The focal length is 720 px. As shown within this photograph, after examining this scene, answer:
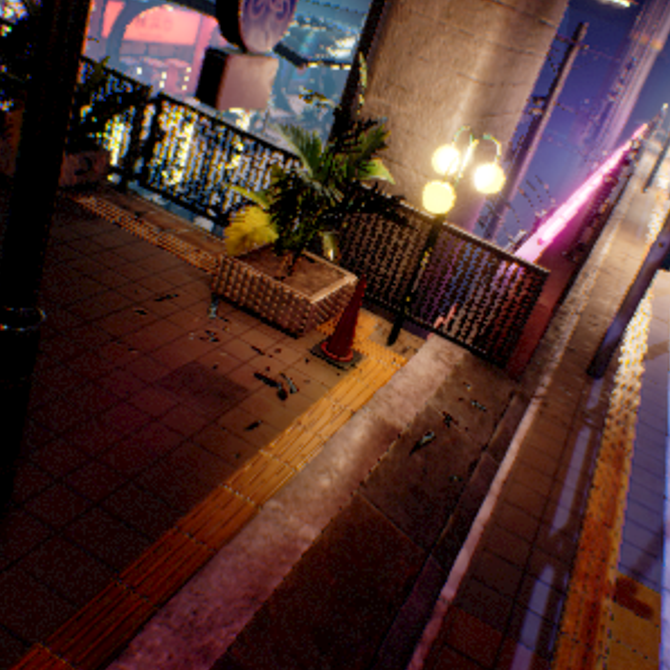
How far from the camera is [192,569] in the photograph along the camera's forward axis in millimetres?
4224

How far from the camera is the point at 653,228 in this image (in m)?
18.3

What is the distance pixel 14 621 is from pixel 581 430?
5.59 m

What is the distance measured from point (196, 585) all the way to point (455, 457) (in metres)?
2.72

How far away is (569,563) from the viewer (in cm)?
554

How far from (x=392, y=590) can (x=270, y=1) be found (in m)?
3.58

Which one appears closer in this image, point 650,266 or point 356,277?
point 356,277

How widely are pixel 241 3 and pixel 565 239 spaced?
758 cm

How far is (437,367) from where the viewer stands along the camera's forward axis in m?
7.14

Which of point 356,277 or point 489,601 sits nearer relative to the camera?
point 489,601

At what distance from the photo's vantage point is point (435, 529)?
17.4ft

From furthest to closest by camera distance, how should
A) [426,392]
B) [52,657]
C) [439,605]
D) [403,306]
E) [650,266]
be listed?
1. [650,266]
2. [403,306]
3. [426,392]
4. [439,605]
5. [52,657]

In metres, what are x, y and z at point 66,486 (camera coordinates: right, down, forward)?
(-1.57, 0.88, 4.51)

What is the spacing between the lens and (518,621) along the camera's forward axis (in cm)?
487

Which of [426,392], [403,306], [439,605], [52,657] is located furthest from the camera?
[403,306]

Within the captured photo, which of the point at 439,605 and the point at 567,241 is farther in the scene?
the point at 567,241

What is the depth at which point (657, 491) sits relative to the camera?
6.85 m

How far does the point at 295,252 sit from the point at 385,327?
1.24 m

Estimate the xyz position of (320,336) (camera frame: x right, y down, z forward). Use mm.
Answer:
(-100, -13, 7099)

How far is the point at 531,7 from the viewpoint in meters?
7.53

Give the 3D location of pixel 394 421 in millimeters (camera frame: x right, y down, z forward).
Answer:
(536, 705, 6063)

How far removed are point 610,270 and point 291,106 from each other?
34.4 m

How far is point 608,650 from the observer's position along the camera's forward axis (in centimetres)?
486
